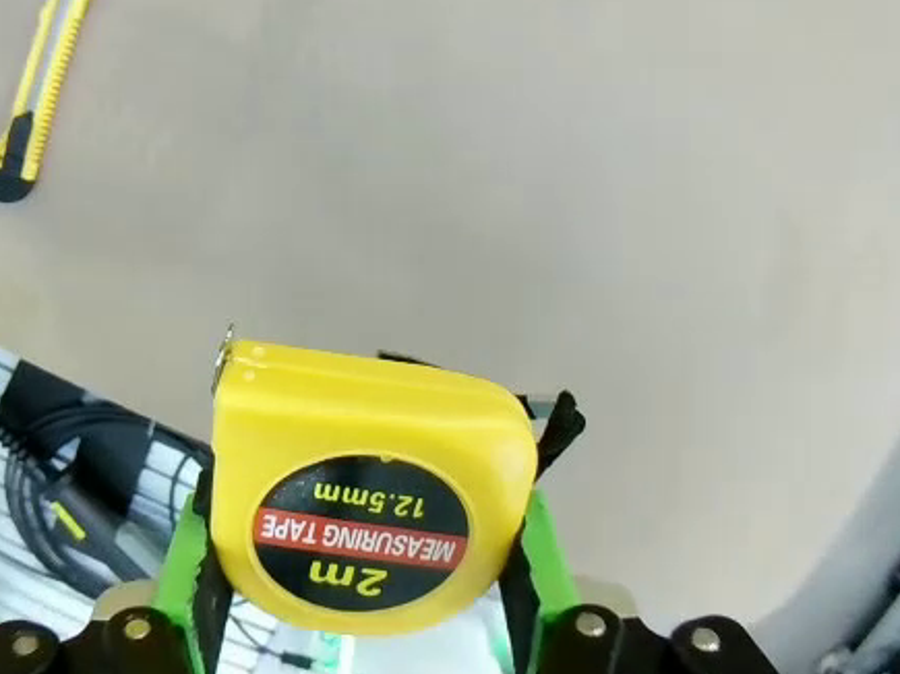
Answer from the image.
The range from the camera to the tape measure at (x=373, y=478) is 115 millimeters.
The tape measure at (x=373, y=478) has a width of 51 millimeters.
